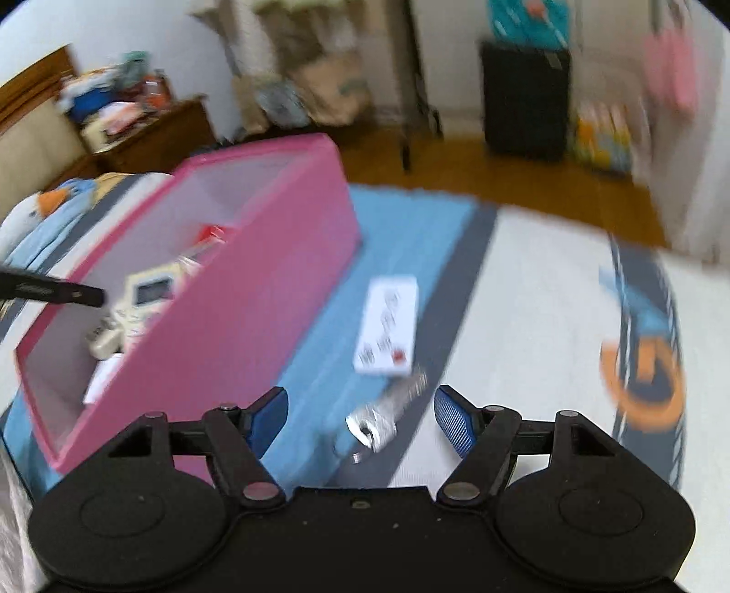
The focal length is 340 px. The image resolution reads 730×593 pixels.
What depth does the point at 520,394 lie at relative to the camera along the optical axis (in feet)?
0.66

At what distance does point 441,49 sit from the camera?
3.555ft

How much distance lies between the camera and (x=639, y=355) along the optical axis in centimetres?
19.0

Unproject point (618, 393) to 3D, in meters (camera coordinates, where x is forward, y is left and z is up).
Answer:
(0.179, -0.174, -0.052)

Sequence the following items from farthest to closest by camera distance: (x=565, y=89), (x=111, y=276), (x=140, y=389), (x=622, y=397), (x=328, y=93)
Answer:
1. (x=328, y=93)
2. (x=565, y=89)
3. (x=111, y=276)
4. (x=622, y=397)
5. (x=140, y=389)

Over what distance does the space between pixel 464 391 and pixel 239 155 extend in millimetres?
298

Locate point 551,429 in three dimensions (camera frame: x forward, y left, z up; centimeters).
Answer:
(8.2, -5.4, -3.2)

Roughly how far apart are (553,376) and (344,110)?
143.7cm

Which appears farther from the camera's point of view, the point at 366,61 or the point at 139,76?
the point at 366,61

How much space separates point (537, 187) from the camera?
1.08 meters

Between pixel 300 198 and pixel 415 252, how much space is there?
0.13 m

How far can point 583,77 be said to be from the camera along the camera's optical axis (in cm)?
91.8

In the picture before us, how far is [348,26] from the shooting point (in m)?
1.14

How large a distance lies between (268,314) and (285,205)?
0.237 feet

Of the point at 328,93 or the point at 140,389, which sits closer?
the point at 140,389

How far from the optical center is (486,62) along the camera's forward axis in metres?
0.93

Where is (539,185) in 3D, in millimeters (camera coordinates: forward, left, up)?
(1082, -663, 488)

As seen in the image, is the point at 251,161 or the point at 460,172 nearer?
the point at 251,161

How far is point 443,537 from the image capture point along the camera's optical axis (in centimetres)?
4.6

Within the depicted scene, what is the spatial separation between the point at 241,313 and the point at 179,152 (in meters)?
1.19

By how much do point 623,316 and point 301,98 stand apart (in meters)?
1.53

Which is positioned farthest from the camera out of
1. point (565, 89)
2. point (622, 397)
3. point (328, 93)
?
point (328, 93)

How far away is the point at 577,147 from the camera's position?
1.11 metres
